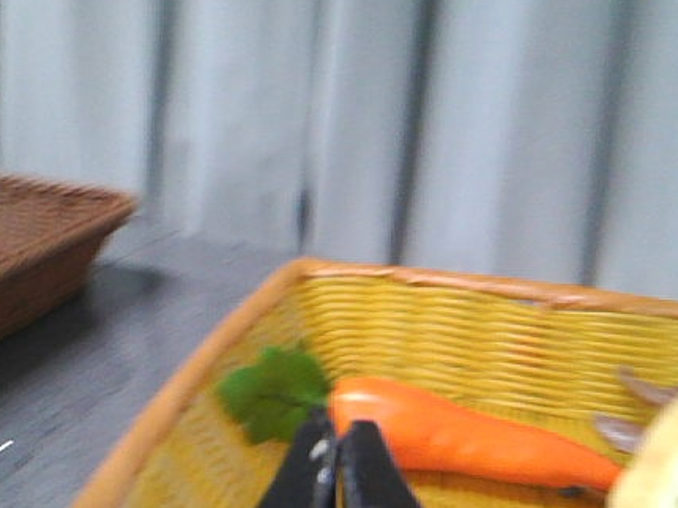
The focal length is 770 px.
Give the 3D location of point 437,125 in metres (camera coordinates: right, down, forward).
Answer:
(0.082, -0.107, 0.643)

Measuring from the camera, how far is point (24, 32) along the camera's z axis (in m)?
0.713

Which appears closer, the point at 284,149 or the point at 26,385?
the point at 26,385

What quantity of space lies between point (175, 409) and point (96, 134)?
480 millimetres

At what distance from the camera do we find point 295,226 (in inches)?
26.68

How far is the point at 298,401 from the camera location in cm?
36.9

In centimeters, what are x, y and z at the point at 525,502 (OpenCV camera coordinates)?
(8.4, 11.2, 34.8)

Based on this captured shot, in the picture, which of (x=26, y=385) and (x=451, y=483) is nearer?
(x=451, y=483)

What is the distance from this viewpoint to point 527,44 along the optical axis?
58.1 cm

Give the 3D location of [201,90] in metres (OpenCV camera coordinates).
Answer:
(-0.117, -0.138, 0.657)

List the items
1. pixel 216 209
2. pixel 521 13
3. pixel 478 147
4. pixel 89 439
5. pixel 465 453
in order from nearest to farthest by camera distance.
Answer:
1. pixel 465 453
2. pixel 89 439
3. pixel 521 13
4. pixel 478 147
5. pixel 216 209

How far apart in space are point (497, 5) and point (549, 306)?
0.870 ft

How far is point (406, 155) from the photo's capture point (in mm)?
652

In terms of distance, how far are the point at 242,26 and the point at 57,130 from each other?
22.7 centimetres

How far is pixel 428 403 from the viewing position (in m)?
0.358

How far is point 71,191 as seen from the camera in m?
0.588

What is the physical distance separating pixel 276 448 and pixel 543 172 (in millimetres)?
347

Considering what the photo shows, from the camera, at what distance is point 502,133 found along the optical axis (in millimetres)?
602

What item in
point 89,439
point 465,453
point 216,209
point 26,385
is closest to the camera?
point 465,453

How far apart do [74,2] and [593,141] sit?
1.490ft

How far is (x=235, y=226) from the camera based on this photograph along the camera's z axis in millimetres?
695

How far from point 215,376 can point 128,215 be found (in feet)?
0.786

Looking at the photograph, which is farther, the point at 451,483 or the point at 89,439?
the point at 89,439
